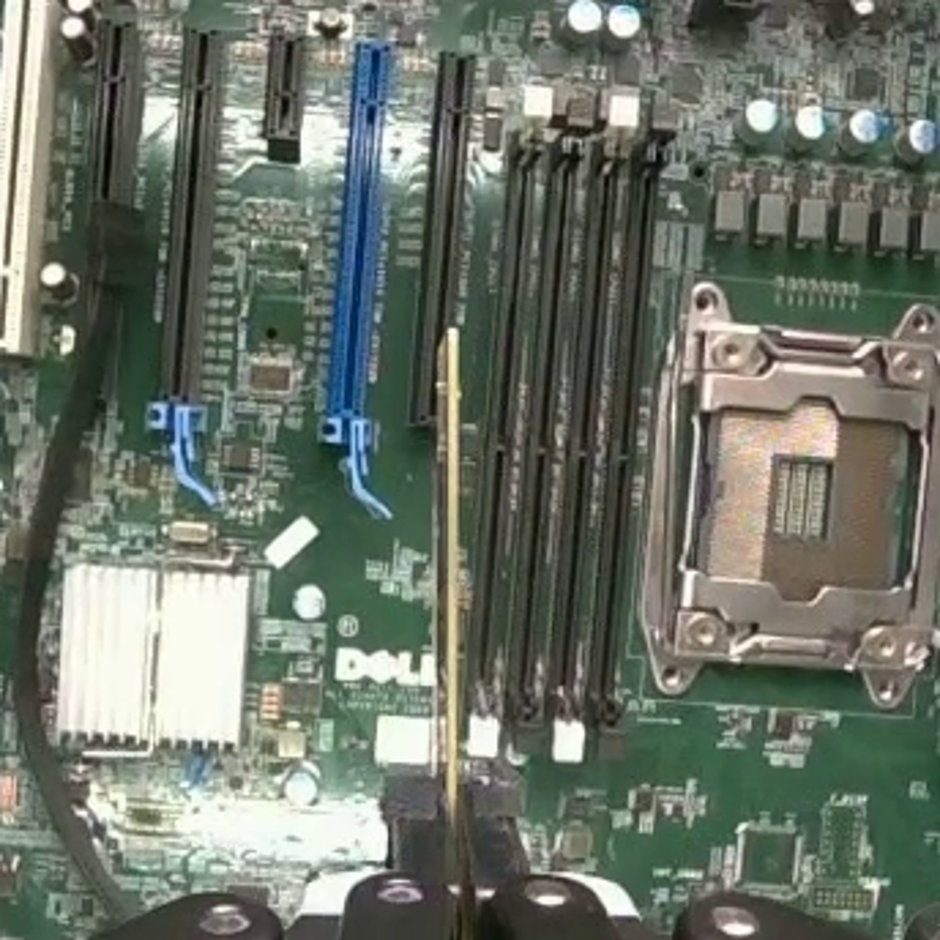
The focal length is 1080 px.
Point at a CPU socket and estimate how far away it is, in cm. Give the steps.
Location: (804, 441)
Endpoints: (786, 666), (811, 330)
Size in the image = √((811 - 786)² + (666 - 330)²) = 337 px
Physical size ≈ 8.4 cm
Depth = focal length · physical size / size in the image = 1080 · 8.4 / 337 = 26.9 cm
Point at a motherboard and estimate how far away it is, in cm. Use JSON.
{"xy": [586, 206], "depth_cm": 26.5}
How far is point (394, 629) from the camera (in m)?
0.269
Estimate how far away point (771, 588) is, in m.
0.267
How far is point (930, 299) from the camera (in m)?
0.271
